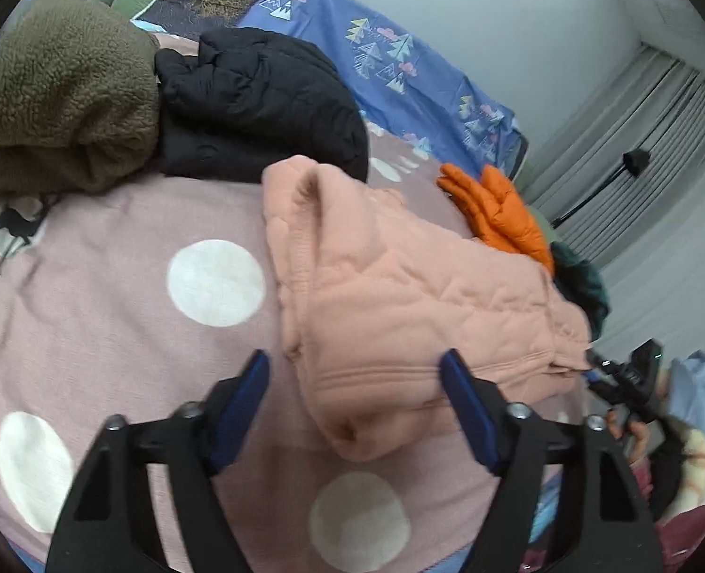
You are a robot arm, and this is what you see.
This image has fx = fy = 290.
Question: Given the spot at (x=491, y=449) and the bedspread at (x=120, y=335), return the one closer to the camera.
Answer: The spot at (x=491, y=449).

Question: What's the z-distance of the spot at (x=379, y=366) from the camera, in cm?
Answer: Approx. 11.9 cm.

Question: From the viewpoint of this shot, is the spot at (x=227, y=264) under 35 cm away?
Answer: Yes.

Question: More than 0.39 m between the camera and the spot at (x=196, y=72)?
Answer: No.

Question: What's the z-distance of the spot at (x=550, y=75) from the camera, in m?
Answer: Approx. 1.049 m.

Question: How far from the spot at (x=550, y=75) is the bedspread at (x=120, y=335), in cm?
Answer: Approx. 201.9 cm.

